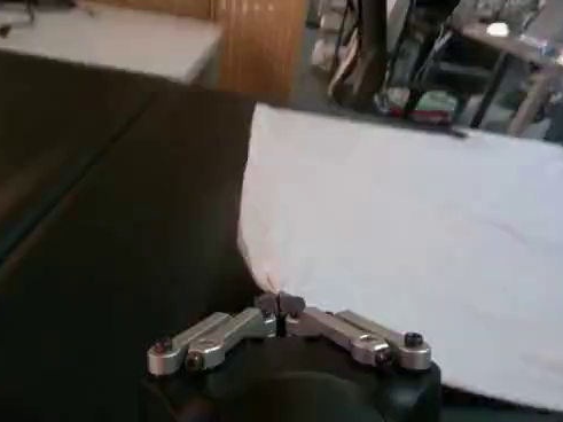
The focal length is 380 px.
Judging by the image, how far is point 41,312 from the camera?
9.89 inches

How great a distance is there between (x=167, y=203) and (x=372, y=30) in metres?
1.48

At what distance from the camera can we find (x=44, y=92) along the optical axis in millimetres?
539

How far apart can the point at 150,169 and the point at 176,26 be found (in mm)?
813

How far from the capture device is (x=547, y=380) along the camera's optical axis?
0.901ft

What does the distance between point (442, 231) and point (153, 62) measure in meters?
0.64

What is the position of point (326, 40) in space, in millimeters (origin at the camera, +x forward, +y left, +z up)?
(4104, -477, 1835)

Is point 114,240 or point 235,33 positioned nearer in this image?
point 114,240

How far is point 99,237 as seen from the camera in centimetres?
31.9

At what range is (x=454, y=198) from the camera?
1.584 feet

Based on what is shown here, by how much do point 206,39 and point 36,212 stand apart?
0.80m

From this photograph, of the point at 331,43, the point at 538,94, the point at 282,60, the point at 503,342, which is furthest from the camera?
the point at 331,43

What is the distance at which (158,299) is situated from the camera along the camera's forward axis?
27.9 centimetres

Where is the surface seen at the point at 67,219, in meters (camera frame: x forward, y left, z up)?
(0.330, 0.194, -0.008)

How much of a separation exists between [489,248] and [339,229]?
0.517ft

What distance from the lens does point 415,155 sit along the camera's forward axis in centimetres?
57.6

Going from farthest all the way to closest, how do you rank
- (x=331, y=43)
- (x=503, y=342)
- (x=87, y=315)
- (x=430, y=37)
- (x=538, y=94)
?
(x=331, y=43)
(x=430, y=37)
(x=538, y=94)
(x=503, y=342)
(x=87, y=315)

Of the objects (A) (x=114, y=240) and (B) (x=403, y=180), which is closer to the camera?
(A) (x=114, y=240)

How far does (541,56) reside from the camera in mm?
1584

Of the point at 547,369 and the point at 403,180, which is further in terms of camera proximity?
the point at 403,180

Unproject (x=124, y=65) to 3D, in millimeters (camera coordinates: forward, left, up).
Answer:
(706, 302, 278)

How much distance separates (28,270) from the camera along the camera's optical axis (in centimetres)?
27.8

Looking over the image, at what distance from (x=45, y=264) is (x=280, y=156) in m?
0.30
